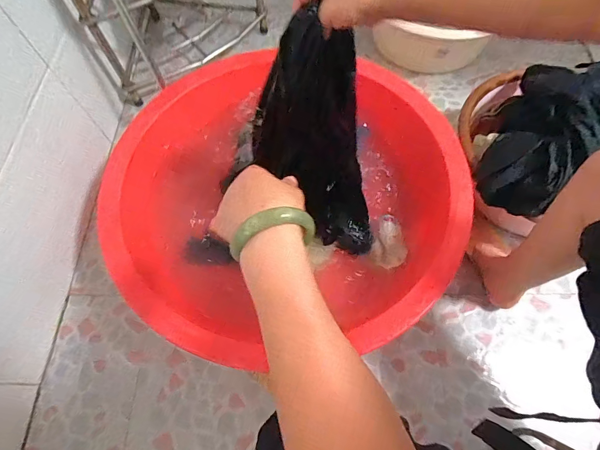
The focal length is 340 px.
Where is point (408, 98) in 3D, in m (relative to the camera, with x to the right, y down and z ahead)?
(0.235, -0.274, 0.741)

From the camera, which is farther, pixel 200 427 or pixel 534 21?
pixel 200 427

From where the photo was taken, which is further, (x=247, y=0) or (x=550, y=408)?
(x=247, y=0)

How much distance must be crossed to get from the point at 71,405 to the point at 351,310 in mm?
557

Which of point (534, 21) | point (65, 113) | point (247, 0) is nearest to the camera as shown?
point (534, 21)

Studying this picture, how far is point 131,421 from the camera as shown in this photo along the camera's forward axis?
631 mm

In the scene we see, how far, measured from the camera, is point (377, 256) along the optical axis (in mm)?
711

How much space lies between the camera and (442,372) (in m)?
0.66

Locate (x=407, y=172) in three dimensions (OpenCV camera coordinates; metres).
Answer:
(0.240, -0.116, 0.763)

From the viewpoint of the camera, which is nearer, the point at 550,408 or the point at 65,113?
the point at 550,408

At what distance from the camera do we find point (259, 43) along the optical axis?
107.8 cm

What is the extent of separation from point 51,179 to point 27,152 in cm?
7.2

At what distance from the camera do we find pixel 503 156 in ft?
2.03

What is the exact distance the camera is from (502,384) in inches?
25.27

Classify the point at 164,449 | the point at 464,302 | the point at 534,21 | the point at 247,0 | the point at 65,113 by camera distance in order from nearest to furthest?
the point at 534,21
the point at 164,449
the point at 464,302
the point at 65,113
the point at 247,0

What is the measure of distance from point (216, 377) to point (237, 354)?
0.562ft

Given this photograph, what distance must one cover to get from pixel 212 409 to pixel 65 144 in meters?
0.69

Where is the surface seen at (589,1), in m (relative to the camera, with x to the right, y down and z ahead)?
(0.236, -0.182, 0.279)

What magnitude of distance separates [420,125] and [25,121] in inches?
34.00

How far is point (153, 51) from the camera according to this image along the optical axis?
104.9 cm

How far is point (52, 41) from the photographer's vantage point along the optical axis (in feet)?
2.44

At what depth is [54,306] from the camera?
0.75m

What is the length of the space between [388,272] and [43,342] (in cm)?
71.6
